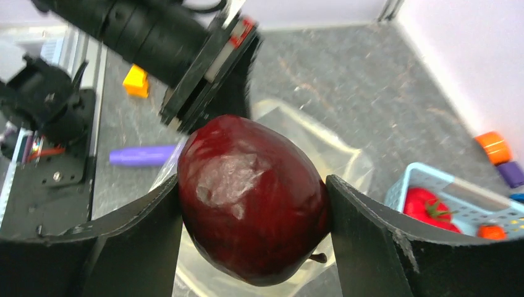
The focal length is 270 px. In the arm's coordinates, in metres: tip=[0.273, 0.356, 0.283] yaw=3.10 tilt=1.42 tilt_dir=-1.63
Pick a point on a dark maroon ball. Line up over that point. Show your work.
Dark maroon ball: at (253, 198)
Going straight down, the gripper lands at: (257, 179)
Offset right in the picture ≈ -0.005 m
Offset up in the picture ≈ -0.023 m
Picture right, in the arm's axes = (cos(yaw), sin(yaw)) = (cos(3.10), sin(3.10)) = (-0.999, 0.042)
Picture up, in the arm's axes = (-sin(yaw), cos(yaw)) = (-0.042, -0.999)
Move = offset right × picture right + offset up × picture up = -0.005 × (-0.999, 0.042) + (-0.023) × (-0.042, -0.999) = (0.006, 0.023) m
New position = tip + move = (0.273, 0.356) + (0.006, 0.023) = (0.279, 0.379) m
Distance to move = √(0.006² + 0.023²) = 0.024 m
Lined up before moving (within 0.02 m)? 0.024 ≥ 0.02, so no
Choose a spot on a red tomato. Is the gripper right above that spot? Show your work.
Red tomato: at (429, 207)
Going straight down, the gripper lands at: (257, 179)
Offset right in the picture ≈ 0.261 m
Offset up in the picture ≈ 0.058 m (as if seen from straight overhead; perspective puts the point's pixel below the landing spot)
Picture right, in the arm's axes = (cos(yaw), sin(yaw)) = (cos(3.10), sin(3.10)) = (-0.999, 0.042)
Picture up, in the arm's axes = (-sin(yaw), cos(yaw)) = (-0.042, -0.999)
Move = offset right × picture right + offset up × picture up = 0.261 × (-0.999, 0.042) + 0.058 × (-0.042, -0.999) = (-0.263, -0.047) m
New position = tip + move = (0.273, 0.356) + (-0.263, -0.047) = (0.010, 0.309) m
Distance to move = √((-0.263)² + (-0.047)²) = 0.267 m
Lined up (within 0.02 m)? 0.267 ≥ 0.02, so no
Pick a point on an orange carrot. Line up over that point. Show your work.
Orange carrot: at (491, 232)
Going straight down, the gripper lands at: (257, 179)
Offset right in the picture ≈ 0.368 m
Offset up in the picture ≈ 0.032 m (as if seen from straight overhead; perspective puts the point's pixel below the landing spot)
Picture right, in the arm's axes = (cos(yaw), sin(yaw)) = (cos(3.10), sin(3.10)) = (-0.999, 0.042)
Picture up, in the arm's axes = (-sin(yaw), cos(yaw)) = (-0.042, -0.999)
Move = offset right × picture right + offset up × picture up = 0.368 × (-0.999, 0.042) + 0.032 × (-0.042, -0.999) = (-0.369, -0.017) m
New position = tip + move = (0.273, 0.356) + (-0.369, -0.017) = (-0.096, 0.339) m
Distance to move = √((-0.369)² + (-0.017)²) = 0.369 m
Lined up before moving (within 0.02 m)? 0.369 ≥ 0.02, so no
